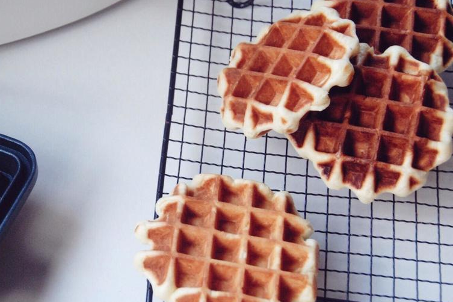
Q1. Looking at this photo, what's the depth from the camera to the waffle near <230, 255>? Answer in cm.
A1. 59.5 centimetres

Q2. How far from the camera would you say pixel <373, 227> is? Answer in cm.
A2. 64.2 centimetres

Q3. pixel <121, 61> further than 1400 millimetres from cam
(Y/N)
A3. N

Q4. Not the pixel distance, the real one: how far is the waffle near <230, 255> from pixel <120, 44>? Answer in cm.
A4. 18.8 centimetres

